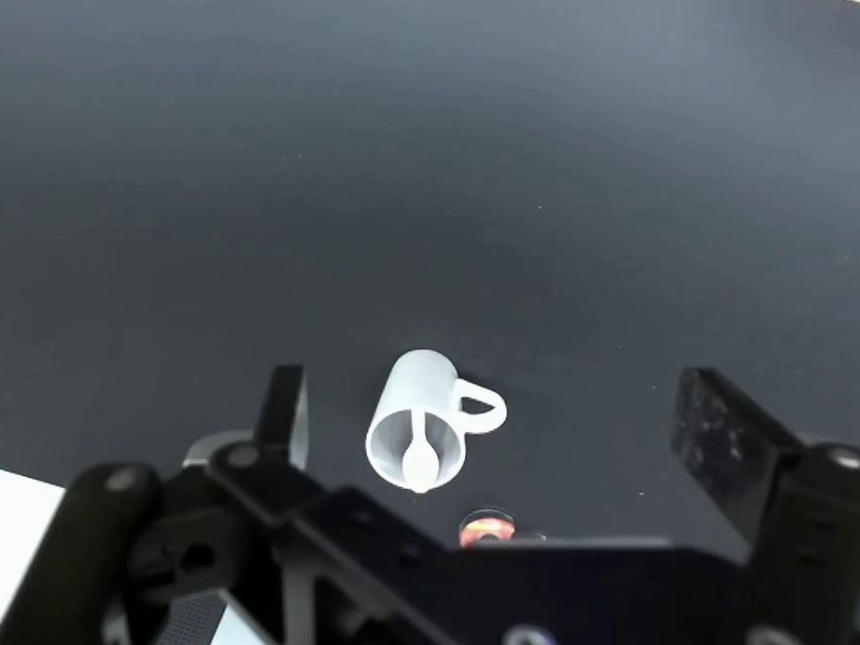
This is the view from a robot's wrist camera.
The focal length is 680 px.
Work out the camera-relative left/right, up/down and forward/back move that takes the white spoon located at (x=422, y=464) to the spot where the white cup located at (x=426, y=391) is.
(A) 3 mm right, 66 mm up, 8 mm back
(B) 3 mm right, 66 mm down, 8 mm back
A
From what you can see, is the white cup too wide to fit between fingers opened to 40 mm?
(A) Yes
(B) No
A
